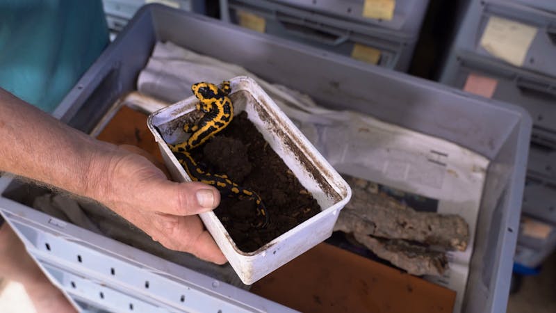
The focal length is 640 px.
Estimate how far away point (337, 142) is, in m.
0.699
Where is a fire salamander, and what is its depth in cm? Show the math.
Pixel: (206, 131)
Edge pixels: (197, 83), (256, 225)
Size in the image = sqrt((256 - 197)^2 + (225 - 83)^2) = 154 px
Physical size: about 13.5 cm
Distance from the camera = focal length * physical size / size in the image = 640 * 13.5 / 154 = 56.1 cm
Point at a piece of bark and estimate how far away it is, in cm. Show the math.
Pixel: (398, 219)
Edge pixels: (345, 205), (468, 238)
Size in the image = sqrt((468 - 345)^2 + (238 - 205)^2) = 127 px
Physical size: about 12.3 cm
Distance from the camera = focal length * physical size / size in the image = 640 * 12.3 / 127 = 62.0 cm
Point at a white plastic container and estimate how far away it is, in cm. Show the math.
Pixel: (292, 158)
Edge pixels: (194, 97), (314, 245)
Size in the image = sqrt((314 - 194)^2 + (245 - 97)^2) = 191 px
Physical size: about 16.0 cm
Distance from the camera = focal length * physical size / size in the image = 640 * 16.0 / 191 = 53.6 cm
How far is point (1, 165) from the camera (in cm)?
50.3
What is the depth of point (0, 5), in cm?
56.8
